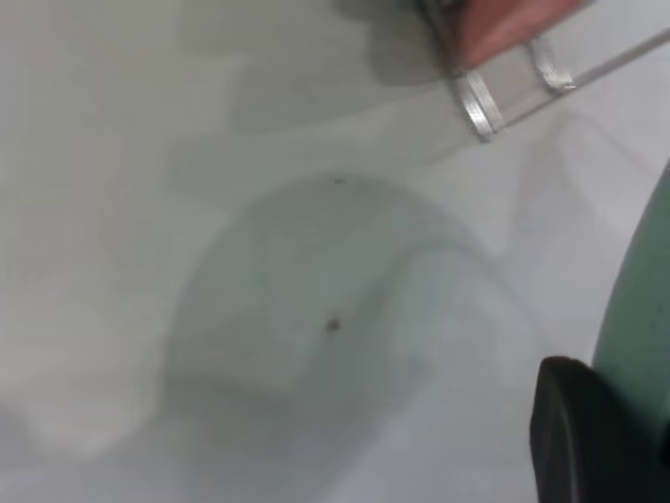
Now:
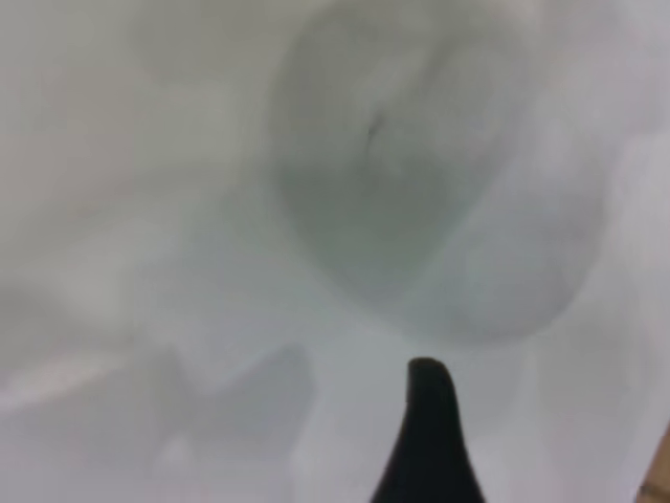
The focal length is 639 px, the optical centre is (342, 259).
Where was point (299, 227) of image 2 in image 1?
[238, 434]
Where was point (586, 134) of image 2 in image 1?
[546, 328]
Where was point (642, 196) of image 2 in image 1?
hidden
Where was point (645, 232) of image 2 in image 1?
hidden
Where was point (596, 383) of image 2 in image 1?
out of view
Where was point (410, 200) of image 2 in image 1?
[360, 401]
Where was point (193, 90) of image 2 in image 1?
[140, 299]
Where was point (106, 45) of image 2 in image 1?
[56, 260]
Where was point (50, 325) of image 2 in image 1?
out of view
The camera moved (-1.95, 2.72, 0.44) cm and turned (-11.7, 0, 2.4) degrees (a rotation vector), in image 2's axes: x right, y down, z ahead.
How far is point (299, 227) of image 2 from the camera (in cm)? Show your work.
Match in image 1: (238, 434)
Lens distortion: small
Without the rotation = (238, 434) rotated by (11.7, 0, -2.4) degrees = (246, 303)
Disparity in y = 303 − 227 = 76 px
Pixels from centre = 303 − 259 = 44 px
Depth = (focal length × move down − pixels from centre × move ahead) / disparity = (639 × 2.72 − 44 × 0.44) / 76 = (1738.08 − 19.36) / 76 = 1718.72 / 76 = 22.6 cm
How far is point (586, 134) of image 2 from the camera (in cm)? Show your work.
Match in image 1: (546, 328)
Lens distortion: small
Without the rotation = (546, 328) rotated by (11.7, 0, -2.4) degrees = (546, 188)
Disparity in y = 188 − 134 = 54 px
Pixels from centre = 188 − 259 = -71 px
Depth = (focal length × move down − pixels from centre × move ahead) / disparity = (639 × 2.72 − (-71) × 0.44) / 54 = (1738.08 − (-31.24)) / 54 = 1769.32 / 54 = 32.8 cm
